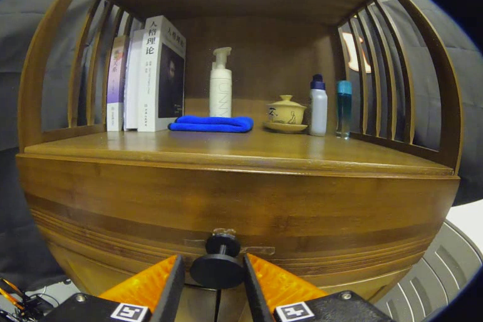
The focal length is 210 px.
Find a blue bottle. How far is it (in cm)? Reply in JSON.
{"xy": [344, 84], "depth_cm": 32.9}
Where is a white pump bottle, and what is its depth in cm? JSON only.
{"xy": [221, 75], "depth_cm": 35.6}
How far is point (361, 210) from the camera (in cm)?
13.0
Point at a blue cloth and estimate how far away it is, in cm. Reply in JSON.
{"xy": [188, 123], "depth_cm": 34.8}
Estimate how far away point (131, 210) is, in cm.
16.1
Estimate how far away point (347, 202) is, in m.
0.131
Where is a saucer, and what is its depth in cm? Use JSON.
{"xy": [285, 128], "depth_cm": 35.4}
